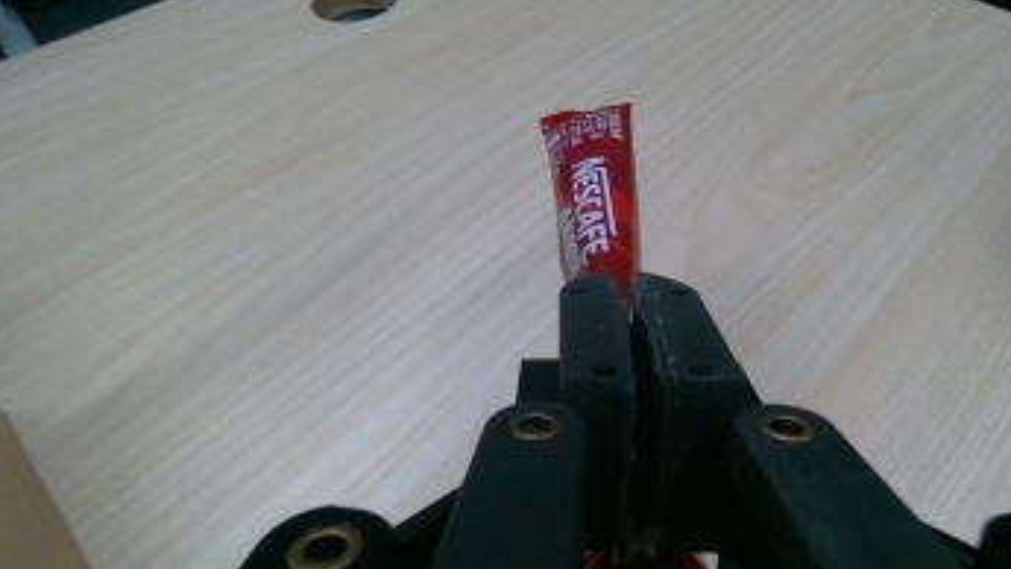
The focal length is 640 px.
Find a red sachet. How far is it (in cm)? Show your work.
Position in the image: (593, 203)
Opposite edges: (557, 213), (636, 203)
Size in the image = √((636 − 557)² + (213 − 203)²) = 80 px
Actual size ≈ 1.8 cm
Depth = focal length × actual size ÷ size in the image = 640 × 1.8 ÷ 80 = 14.4 cm
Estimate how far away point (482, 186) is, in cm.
27.1
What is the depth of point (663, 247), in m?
0.249
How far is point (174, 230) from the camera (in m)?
0.256
